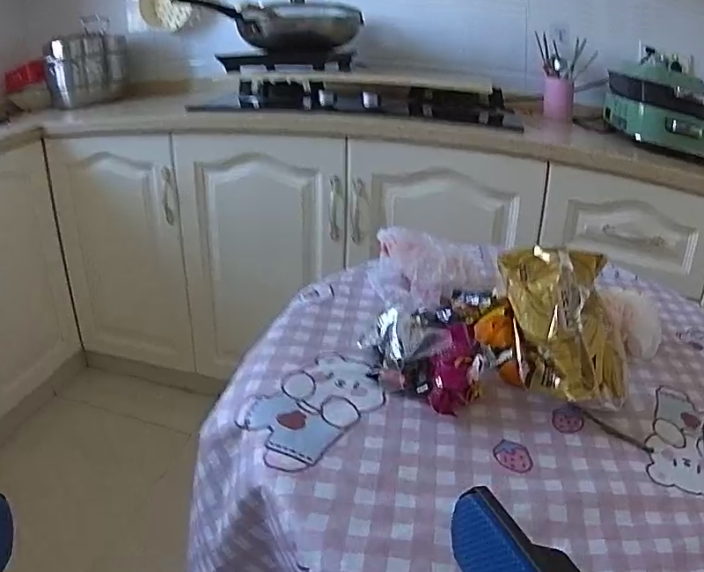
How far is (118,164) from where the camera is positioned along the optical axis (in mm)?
1231

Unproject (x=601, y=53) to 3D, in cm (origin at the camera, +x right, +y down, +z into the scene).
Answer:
(75.3, -67.2, 136.3)

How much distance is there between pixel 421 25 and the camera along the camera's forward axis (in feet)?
4.808

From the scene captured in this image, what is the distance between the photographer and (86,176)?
1.267 m

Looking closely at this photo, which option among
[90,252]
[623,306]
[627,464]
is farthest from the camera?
[90,252]

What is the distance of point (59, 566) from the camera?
90.9cm

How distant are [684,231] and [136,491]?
1.350 metres

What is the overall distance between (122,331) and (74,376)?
0.780ft

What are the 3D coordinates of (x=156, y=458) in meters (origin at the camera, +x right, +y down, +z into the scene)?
(-0.480, 0.432, 1.248)

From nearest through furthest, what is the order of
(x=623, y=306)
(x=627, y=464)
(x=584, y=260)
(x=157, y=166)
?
(x=627, y=464) → (x=584, y=260) → (x=623, y=306) → (x=157, y=166)

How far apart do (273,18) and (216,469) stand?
3.692ft

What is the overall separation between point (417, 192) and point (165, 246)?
638mm

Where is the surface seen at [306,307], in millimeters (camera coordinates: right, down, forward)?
(-43, 20, 514)

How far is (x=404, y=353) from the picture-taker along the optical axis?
1.302 ft

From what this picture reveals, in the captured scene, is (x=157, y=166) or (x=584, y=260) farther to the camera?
(x=157, y=166)

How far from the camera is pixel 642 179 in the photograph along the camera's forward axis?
96.6 cm

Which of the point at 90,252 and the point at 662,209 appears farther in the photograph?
the point at 90,252

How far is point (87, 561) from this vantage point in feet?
3.075

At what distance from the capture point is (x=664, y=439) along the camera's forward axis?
1.192ft

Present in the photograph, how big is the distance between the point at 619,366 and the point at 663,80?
36.33 inches

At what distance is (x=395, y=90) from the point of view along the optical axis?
1316 millimetres

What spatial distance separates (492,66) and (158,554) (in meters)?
1.528
